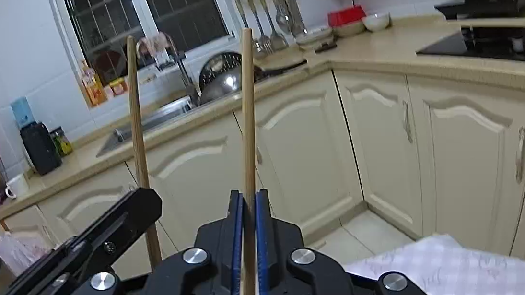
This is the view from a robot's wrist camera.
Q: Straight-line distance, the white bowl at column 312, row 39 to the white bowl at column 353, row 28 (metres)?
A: 0.239 metres
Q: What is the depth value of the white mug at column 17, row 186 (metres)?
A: 0.925 metres
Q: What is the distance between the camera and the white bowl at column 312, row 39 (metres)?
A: 1.499 metres
